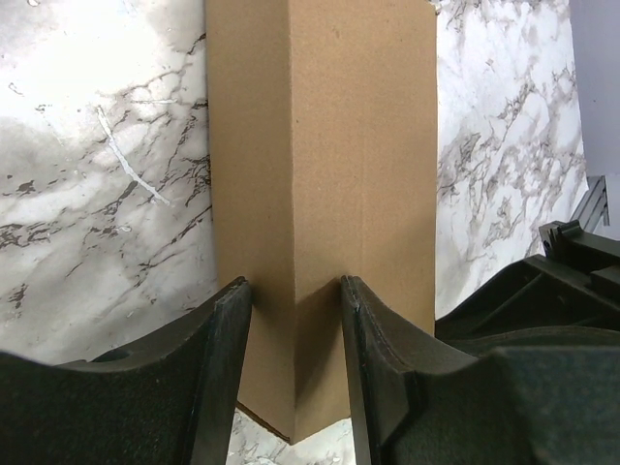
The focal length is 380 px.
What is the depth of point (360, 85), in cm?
14.6
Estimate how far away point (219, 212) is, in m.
0.159
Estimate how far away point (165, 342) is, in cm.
8.3
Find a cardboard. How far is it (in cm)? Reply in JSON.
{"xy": [324, 84], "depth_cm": 13.5}
